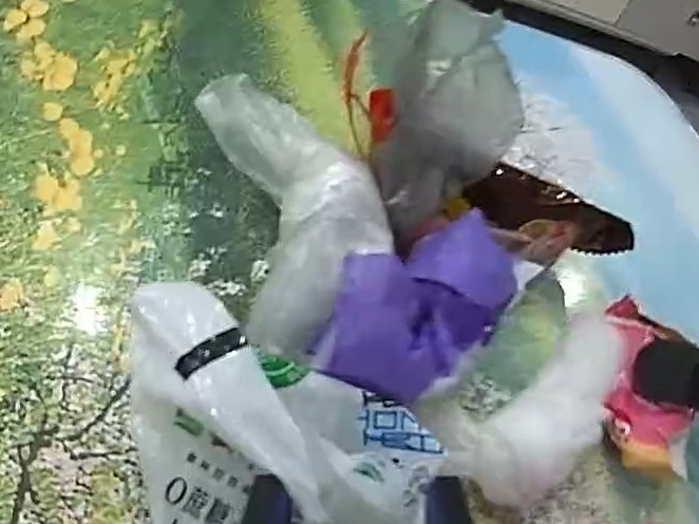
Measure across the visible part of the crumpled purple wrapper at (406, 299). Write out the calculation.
True size ≈ 3.5 cm
Edges: (361, 255), (463, 356)
Apparent size = √((463 - 361)² + (356 - 255)²) = 144 px
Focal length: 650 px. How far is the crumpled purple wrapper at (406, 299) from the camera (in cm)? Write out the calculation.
Distance = focal length · true size / apparent size = 650 · 3.5 / 144 = 15.8 cm
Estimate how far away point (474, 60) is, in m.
0.166
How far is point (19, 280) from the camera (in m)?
0.160
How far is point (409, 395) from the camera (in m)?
0.151
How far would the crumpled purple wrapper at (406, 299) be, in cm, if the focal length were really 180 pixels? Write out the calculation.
Distance = focal length · true size / apparent size = 180 · 3.5 / 144 = 4.4 cm
